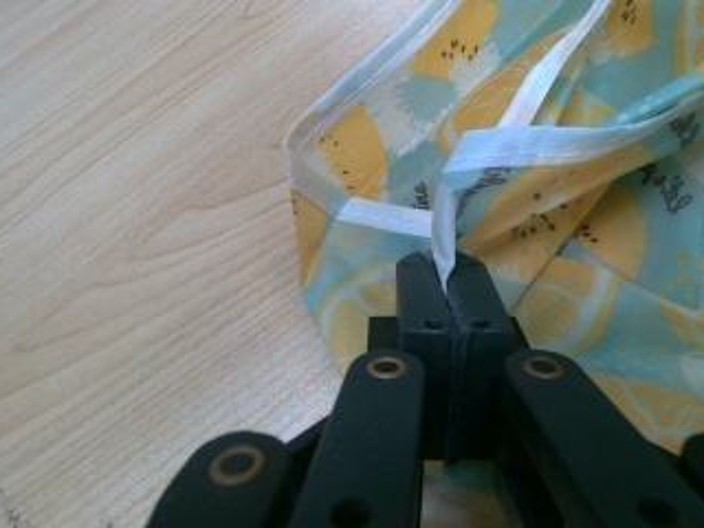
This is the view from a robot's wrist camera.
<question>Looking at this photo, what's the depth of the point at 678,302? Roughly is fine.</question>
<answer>92 mm</answer>
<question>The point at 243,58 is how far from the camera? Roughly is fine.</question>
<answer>164 mm</answer>
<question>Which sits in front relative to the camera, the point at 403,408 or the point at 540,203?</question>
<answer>the point at 403,408</answer>
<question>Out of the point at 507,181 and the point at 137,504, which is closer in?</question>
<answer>the point at 507,181</answer>
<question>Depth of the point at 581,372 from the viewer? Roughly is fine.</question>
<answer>68 mm</answer>
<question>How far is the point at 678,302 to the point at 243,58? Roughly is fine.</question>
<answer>148 mm</answer>
